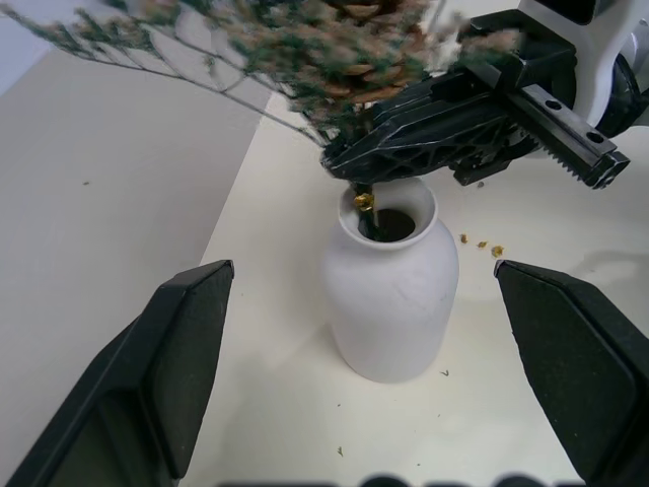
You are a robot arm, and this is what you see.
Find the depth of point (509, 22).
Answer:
15.8 cm
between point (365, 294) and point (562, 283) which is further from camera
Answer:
point (365, 294)
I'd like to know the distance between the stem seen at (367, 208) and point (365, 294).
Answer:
3.8 cm
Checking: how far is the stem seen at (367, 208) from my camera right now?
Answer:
16.4 cm
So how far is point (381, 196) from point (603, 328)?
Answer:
10.8 cm
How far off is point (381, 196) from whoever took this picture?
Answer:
16.6 cm
